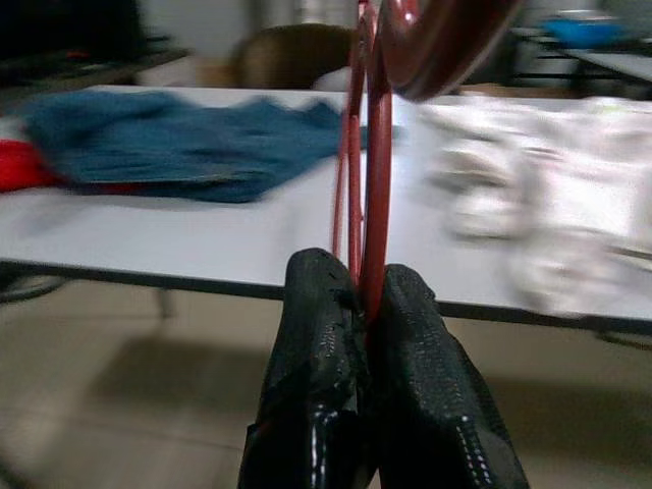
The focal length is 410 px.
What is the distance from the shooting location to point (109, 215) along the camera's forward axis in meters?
0.405

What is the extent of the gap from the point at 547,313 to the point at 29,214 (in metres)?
0.472

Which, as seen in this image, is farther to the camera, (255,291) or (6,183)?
(6,183)

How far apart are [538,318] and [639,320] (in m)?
0.067

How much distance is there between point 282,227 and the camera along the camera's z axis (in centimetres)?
39.3

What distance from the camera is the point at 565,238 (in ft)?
1.011

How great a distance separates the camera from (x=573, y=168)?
38.0 cm

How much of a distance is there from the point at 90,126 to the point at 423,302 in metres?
0.482

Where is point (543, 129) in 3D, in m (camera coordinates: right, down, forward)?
(0.250, -0.129, 0.472)

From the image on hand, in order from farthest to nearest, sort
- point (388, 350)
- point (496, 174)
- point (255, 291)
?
point (496, 174) → point (255, 291) → point (388, 350)

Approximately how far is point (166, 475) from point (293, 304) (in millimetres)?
990

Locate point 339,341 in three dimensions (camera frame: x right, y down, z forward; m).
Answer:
(0.002, 0.015, 0.062)

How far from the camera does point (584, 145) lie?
0.410 metres

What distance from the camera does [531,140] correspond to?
1.466 ft

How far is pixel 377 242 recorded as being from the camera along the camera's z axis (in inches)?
2.90

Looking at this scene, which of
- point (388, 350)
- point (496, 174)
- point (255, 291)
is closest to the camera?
point (388, 350)

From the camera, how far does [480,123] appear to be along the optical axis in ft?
1.977

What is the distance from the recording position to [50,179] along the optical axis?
1.541 ft

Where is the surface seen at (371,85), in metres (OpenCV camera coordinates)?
(0.008, -0.028, 0.073)

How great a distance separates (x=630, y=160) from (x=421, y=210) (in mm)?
192

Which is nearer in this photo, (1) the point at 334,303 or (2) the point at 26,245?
(1) the point at 334,303

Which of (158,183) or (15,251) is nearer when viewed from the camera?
(15,251)

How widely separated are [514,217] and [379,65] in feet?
1.088
